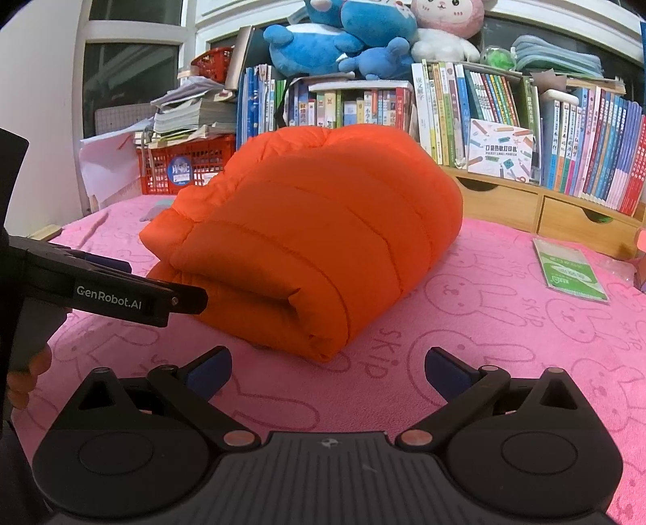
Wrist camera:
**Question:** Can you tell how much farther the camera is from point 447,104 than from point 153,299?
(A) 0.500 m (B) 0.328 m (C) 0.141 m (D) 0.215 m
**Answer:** (B)

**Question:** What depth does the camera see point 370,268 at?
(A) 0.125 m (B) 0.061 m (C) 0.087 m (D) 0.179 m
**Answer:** (D)

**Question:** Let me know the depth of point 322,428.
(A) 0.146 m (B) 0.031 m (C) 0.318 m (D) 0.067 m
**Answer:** (A)

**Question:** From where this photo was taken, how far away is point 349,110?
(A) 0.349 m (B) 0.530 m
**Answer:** (B)

